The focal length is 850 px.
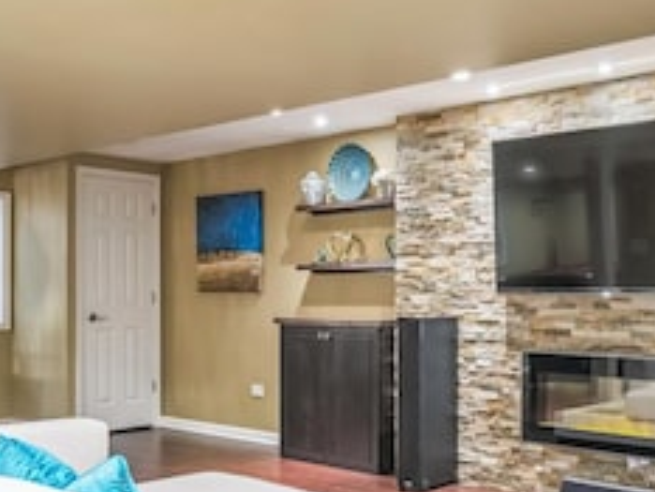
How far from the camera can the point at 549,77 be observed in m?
4.68

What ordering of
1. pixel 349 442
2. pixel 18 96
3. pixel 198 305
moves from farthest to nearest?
pixel 198 305
pixel 349 442
pixel 18 96

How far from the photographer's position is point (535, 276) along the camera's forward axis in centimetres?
483

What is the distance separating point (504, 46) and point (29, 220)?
5.54m

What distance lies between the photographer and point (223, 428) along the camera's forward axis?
7.17 metres

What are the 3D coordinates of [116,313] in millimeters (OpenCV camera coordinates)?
(-1778, 606, 7630)

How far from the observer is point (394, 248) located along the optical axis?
5.80 m

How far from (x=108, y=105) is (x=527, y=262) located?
8.22 ft

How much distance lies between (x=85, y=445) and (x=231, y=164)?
4.18m

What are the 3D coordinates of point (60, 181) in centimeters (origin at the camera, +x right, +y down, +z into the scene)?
(-220, -52, 758)

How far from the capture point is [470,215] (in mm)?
5317

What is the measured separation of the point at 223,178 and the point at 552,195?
3.37 m

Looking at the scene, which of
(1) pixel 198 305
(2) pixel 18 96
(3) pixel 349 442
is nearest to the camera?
(2) pixel 18 96

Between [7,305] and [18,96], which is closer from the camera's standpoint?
[18,96]

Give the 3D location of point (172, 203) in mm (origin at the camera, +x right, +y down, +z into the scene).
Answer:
(-1337, -357, 7892)

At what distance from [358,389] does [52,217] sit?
3452mm

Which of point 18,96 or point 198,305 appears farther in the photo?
point 198,305

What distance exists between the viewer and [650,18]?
3159 millimetres

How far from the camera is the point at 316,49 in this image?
146 inches

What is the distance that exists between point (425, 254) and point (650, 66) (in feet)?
6.14

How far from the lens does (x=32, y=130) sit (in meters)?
5.64

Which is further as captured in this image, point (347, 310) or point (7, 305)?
point (7, 305)

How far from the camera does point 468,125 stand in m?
5.38
